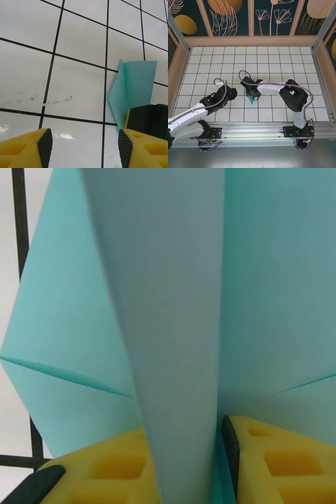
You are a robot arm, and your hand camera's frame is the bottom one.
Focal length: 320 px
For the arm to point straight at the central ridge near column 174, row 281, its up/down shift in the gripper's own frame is 52 millimeters up.
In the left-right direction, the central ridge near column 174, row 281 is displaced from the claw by 6 millimeters left.
